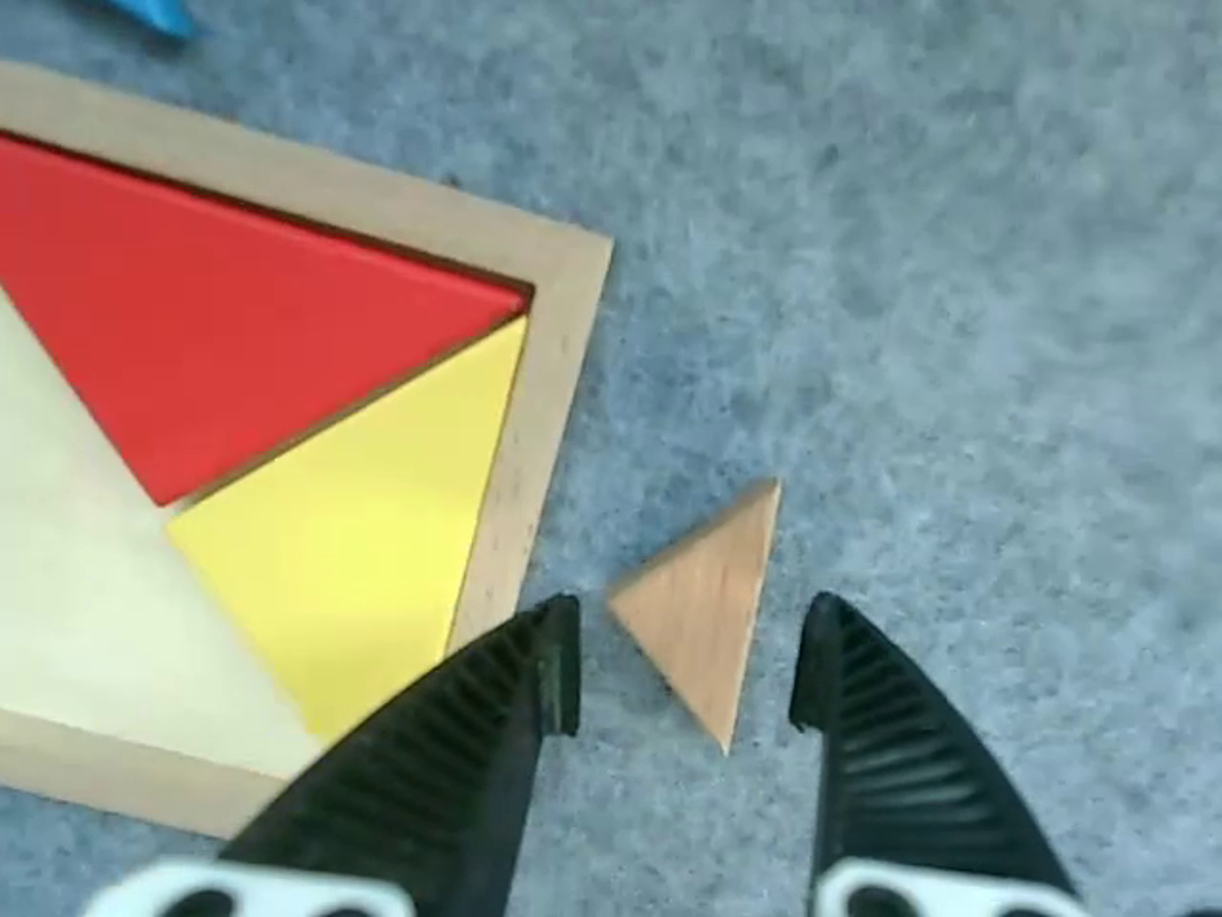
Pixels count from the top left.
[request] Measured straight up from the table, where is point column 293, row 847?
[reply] 74 millimeters
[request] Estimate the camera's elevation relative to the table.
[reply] 140 millimeters
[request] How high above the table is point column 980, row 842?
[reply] 70 millimeters
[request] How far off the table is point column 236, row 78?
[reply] 0 millimeters
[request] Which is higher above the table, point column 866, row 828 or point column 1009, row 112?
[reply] Point column 866, row 828
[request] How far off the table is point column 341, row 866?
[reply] 75 millimeters
